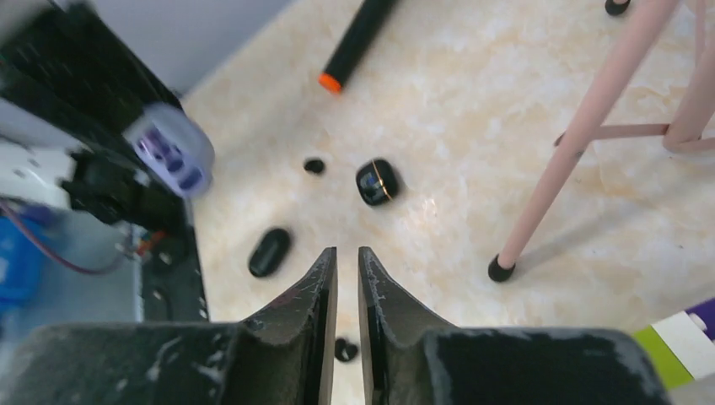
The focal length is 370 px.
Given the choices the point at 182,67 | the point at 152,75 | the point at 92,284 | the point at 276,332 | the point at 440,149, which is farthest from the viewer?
the point at 182,67

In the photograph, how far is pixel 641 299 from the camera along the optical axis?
10.64 inches

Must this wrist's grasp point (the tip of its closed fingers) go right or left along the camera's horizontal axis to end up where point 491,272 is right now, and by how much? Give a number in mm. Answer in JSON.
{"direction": "right", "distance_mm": 119}

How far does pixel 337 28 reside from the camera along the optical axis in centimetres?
56.1

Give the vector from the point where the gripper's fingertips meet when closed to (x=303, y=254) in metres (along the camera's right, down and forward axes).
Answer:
(-0.060, 0.038, 0.286)

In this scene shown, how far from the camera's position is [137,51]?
2.205ft

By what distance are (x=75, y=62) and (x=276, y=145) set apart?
302mm

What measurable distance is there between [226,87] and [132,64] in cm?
42.4

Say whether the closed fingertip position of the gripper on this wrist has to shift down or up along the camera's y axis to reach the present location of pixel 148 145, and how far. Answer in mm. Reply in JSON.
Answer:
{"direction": "up", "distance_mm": 63}

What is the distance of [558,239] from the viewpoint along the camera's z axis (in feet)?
1.02

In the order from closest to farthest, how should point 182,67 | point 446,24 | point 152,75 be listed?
point 152,75, point 446,24, point 182,67

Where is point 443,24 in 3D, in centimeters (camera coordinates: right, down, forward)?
(10.9, -23.0, 46.0)

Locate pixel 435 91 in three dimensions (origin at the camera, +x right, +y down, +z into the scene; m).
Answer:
(0.092, -0.134, 0.429)

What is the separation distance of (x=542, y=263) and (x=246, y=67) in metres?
0.57

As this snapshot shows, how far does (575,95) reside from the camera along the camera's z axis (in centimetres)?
34.9

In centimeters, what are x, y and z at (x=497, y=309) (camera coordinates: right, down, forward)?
(12.1, 9.0, 31.5)

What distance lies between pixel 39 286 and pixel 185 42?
55.7 centimetres

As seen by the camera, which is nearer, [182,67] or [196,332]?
[196,332]

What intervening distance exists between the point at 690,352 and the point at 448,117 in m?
0.29

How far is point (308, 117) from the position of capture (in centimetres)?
51.9

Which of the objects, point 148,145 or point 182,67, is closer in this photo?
point 148,145

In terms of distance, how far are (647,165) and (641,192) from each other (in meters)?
0.03

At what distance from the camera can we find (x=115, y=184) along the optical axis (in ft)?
1.57

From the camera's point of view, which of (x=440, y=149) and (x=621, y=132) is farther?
(x=440, y=149)

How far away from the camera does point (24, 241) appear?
0.72 m

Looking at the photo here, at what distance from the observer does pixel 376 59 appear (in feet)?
1.62

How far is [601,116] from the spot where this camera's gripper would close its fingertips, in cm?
13.8
